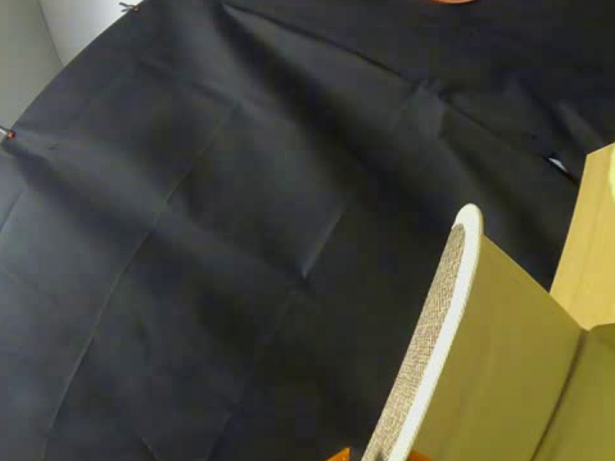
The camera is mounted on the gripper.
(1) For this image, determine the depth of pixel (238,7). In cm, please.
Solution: Looks like 107.9 cm.
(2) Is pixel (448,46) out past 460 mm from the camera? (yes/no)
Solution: Yes.
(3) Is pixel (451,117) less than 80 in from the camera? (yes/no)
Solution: Yes.
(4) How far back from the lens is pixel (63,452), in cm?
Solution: Maybe 70.6 cm.
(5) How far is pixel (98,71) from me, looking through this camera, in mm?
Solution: The depth is 1015 mm.
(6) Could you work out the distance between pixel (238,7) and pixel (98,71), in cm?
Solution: It comes to 44.7 cm.
